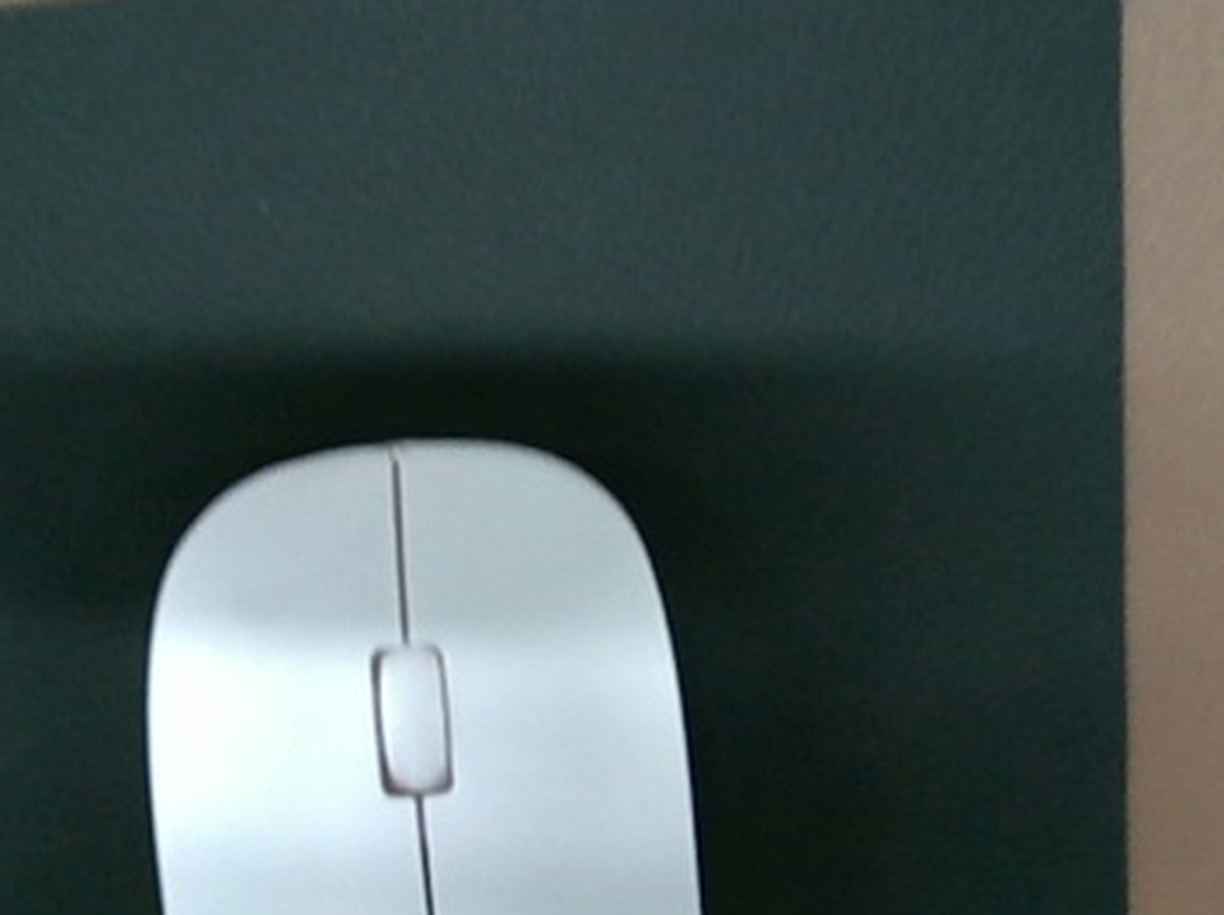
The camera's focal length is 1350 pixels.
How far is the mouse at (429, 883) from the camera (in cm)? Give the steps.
Real size ≈ 5.5 cm
Edges: (164, 907), (696, 859)
Size in the image = √((696 − 164)² + (907 − 859)²) = 534 px
Depth = focal length × real size ÷ size in the image = 1350 × 5.5 ÷ 534 = 13.9 cm
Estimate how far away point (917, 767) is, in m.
0.17
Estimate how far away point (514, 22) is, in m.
0.14
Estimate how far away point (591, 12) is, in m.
0.14
